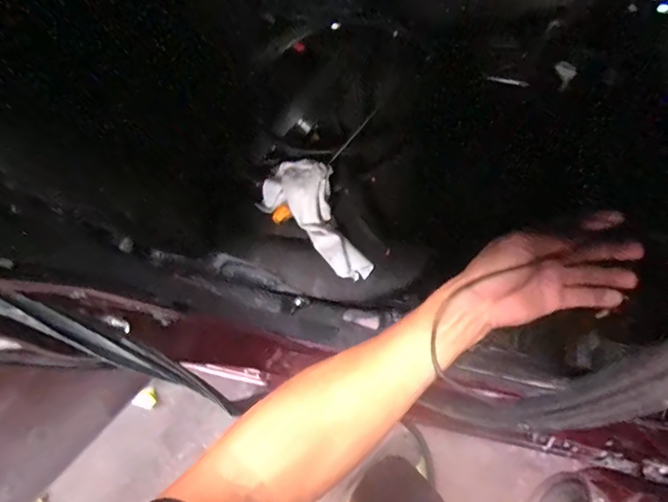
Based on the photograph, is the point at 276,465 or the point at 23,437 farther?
the point at 23,437

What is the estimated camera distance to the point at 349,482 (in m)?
1.192

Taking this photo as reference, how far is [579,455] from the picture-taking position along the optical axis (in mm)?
937

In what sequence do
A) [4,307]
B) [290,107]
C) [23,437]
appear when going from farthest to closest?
[290,107]
[23,437]
[4,307]

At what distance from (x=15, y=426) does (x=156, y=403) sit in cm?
61.1

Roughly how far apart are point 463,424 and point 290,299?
1.718 ft

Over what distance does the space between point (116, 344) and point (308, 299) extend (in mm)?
550

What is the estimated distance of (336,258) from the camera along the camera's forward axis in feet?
2.513

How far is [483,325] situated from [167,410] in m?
1.089

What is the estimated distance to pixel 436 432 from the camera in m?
1.270

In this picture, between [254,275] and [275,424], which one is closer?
[275,424]

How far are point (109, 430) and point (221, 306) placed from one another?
67.1 cm

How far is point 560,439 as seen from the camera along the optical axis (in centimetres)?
92.8

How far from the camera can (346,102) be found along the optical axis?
2.825ft

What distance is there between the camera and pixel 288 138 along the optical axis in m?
0.826

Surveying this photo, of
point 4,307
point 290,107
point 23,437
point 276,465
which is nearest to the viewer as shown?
point 276,465

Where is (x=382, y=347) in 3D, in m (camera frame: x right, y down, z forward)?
(0.042, 0.084, 0.365)

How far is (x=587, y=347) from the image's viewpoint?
0.889 m

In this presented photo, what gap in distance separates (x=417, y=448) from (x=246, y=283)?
0.709 meters

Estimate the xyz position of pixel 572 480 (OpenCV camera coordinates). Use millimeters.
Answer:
(435, 419, 765)

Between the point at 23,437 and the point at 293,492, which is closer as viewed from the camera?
the point at 293,492

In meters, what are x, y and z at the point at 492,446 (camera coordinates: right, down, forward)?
(0.460, 0.564, 1.212)

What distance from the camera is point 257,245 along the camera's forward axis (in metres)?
0.837
